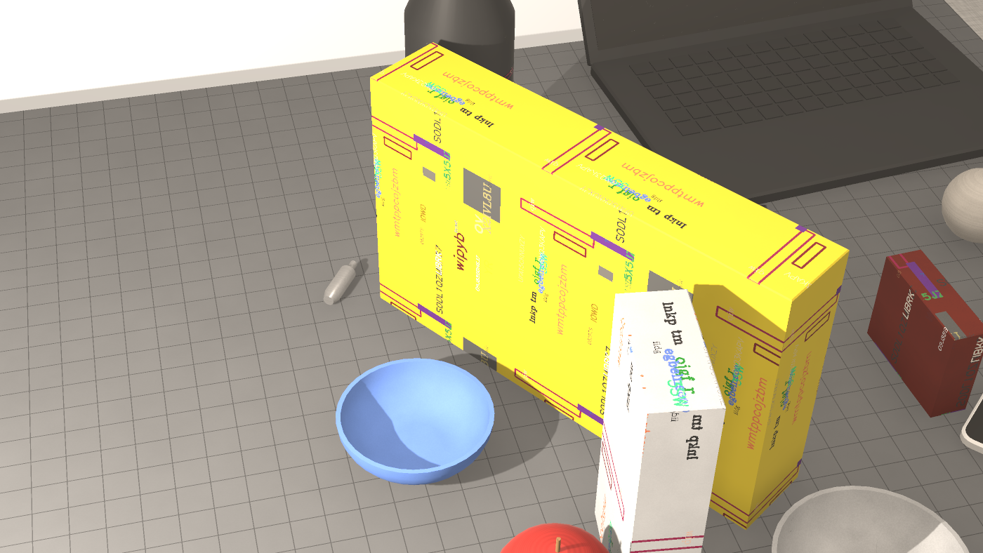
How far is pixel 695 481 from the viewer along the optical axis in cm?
74.6

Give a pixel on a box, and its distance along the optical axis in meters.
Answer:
(657, 427), 0.716 meters

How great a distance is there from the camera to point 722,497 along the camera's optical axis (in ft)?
2.901

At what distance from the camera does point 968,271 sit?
107.5cm

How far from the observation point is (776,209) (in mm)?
1128

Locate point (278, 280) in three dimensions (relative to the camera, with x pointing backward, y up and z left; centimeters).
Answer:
(-105.6, -0.3, 15.6)

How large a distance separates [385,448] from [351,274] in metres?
0.168

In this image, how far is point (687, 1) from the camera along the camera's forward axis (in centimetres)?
128.1

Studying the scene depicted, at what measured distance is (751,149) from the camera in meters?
1.168

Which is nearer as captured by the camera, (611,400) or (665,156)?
(611,400)

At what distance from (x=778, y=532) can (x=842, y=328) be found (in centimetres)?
22.4

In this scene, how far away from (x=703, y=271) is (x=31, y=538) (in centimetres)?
43.3

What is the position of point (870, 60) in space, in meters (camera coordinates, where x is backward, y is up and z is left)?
(-1.270, 0.190, -0.333)

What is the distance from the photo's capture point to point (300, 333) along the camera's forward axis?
3.324ft

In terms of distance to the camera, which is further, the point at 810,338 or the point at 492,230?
the point at 492,230

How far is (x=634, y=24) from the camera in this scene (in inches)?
49.96

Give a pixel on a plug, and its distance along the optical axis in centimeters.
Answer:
[340, 283], 103.7 centimeters

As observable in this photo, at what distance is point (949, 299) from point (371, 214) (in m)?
0.433

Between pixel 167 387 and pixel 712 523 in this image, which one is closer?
pixel 712 523
